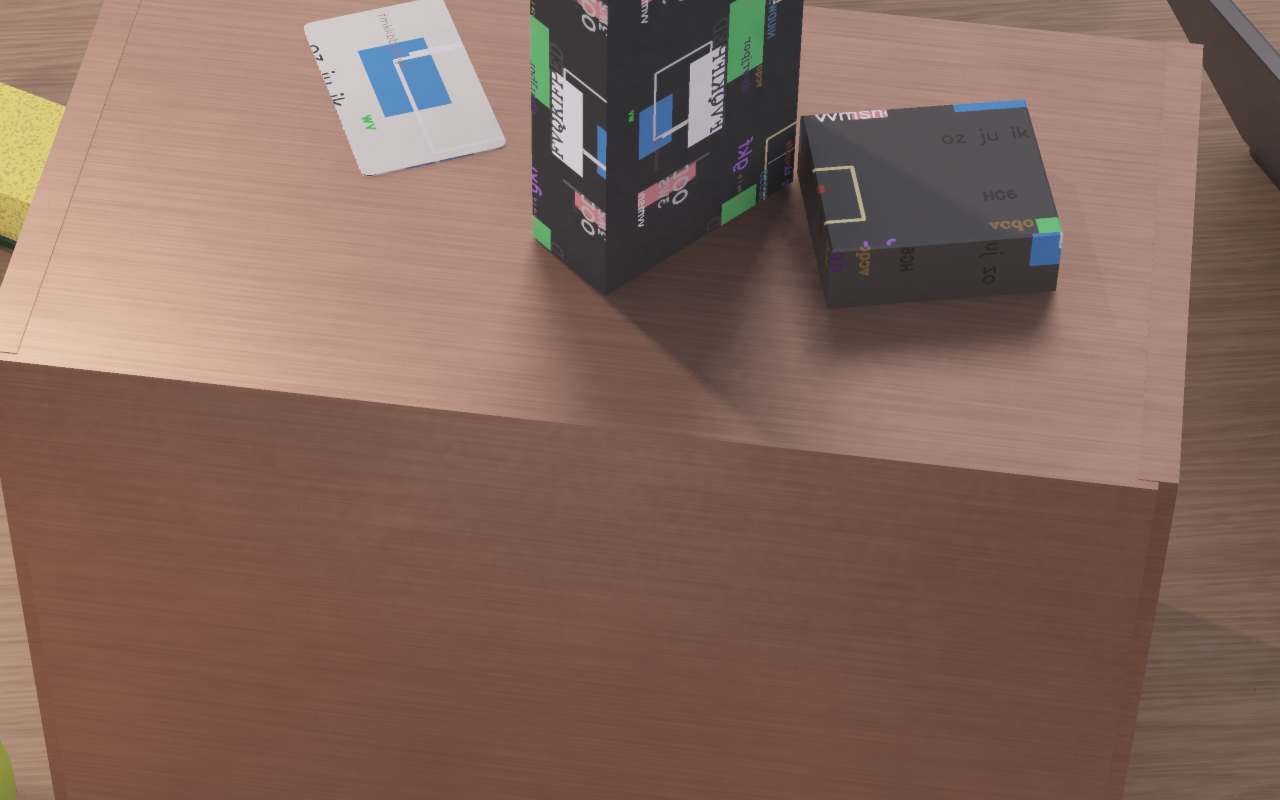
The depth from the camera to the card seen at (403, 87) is 1.36 m.
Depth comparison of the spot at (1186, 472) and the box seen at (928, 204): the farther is the spot at (1186, 472).
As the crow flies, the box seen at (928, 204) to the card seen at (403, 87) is 0.21 m.
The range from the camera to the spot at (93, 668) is 1.39 m.
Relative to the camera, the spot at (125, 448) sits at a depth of 1.29 m.
